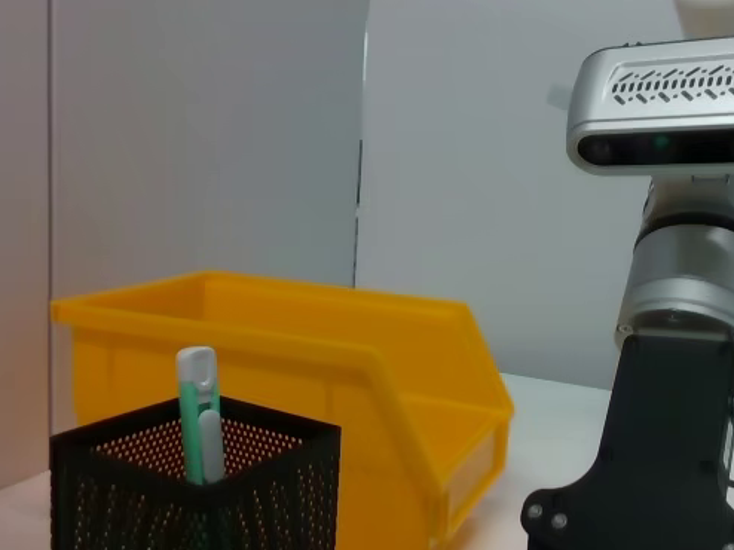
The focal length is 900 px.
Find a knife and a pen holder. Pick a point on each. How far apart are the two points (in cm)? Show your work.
Knife: at (198, 412), depth ≈ 35.0 cm
Pen holder: at (192, 529), depth ≈ 28.1 cm
Offset across the image ≈ 3.0 cm
Depth offset = 35.0 - 28.1 = 6.9 cm
Straight-line distance = sqrt(offset across the image^2 + depth offset^2) = sqrt(3.0^2 + 6.9^2) = 7.5 cm
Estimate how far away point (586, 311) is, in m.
0.905
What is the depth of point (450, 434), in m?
0.538
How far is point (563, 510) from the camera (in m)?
0.307
